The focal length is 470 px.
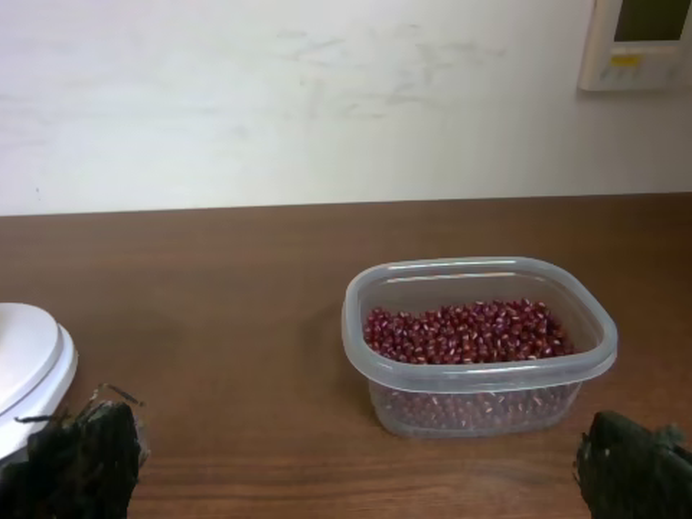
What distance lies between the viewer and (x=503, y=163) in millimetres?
609

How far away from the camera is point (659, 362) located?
34.7 centimetres

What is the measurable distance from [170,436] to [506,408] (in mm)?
212

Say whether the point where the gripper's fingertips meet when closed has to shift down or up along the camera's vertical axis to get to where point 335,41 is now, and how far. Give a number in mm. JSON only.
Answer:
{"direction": "up", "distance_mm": 282}

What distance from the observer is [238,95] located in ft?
1.82

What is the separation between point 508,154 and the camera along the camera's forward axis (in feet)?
1.98

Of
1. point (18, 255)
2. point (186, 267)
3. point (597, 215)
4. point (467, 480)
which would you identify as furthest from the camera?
point (597, 215)

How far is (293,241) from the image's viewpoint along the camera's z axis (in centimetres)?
53.7

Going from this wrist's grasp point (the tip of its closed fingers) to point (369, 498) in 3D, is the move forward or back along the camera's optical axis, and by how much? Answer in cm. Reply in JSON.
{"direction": "forward", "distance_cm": 16.8}

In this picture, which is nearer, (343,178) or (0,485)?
(0,485)

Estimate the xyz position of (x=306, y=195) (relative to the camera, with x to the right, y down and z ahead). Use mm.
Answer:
(-51, -85, 622)

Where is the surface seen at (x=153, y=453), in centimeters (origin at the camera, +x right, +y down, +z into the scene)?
(-12.0, 12.1, 29.5)

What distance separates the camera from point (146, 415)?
321 mm

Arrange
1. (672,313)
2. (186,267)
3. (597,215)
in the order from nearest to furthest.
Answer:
(672,313), (186,267), (597,215)

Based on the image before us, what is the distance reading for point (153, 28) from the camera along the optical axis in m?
0.52

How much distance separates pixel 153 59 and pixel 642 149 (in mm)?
621

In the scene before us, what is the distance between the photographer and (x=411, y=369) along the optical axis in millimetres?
250

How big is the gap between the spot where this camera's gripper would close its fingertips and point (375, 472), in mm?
205

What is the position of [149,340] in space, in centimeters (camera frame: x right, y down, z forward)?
(-16.1, 6.7, 39.0)

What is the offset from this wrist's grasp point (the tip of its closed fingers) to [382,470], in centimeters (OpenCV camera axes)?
(1.8, 9.1, 18.3)

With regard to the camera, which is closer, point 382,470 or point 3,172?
point 382,470

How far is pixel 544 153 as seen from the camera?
60.3 centimetres

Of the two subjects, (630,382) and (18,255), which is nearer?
(630,382)

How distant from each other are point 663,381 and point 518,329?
122 millimetres

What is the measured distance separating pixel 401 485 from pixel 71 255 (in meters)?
0.44

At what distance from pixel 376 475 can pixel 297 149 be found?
419 millimetres

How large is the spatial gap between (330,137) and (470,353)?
36.9 centimetres
